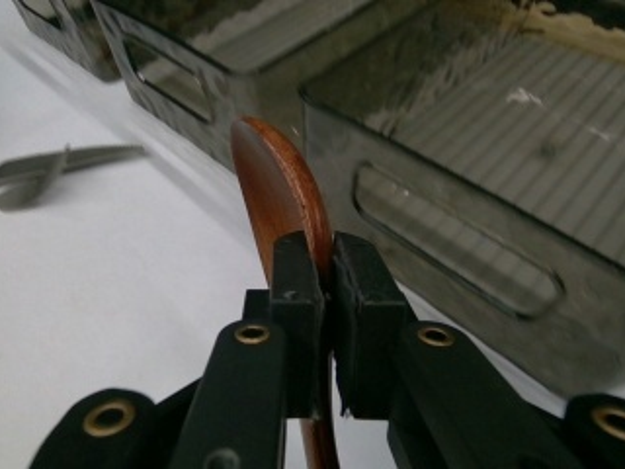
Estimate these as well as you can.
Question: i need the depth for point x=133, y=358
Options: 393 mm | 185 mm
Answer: 185 mm

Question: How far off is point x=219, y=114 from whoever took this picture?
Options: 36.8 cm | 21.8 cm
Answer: 21.8 cm

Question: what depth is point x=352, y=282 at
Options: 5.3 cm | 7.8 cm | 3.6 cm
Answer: 7.8 cm

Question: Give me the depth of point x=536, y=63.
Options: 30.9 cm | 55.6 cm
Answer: 30.9 cm

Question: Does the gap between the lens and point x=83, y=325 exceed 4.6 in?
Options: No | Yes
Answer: Yes

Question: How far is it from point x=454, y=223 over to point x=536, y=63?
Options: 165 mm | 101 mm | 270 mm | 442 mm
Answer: 165 mm

